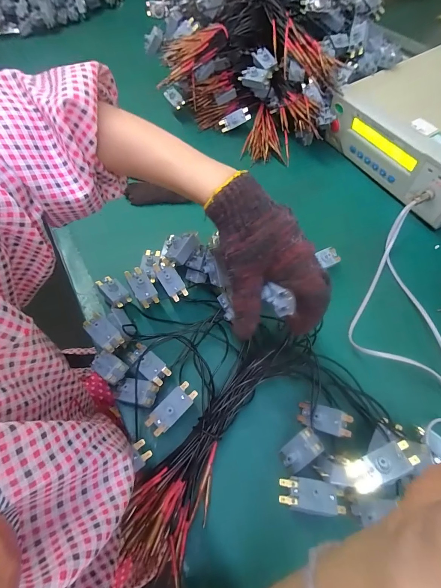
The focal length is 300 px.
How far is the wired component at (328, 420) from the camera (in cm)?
34.8
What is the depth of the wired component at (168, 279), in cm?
42.8
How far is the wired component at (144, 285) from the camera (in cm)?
42.1
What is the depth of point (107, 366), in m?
0.35
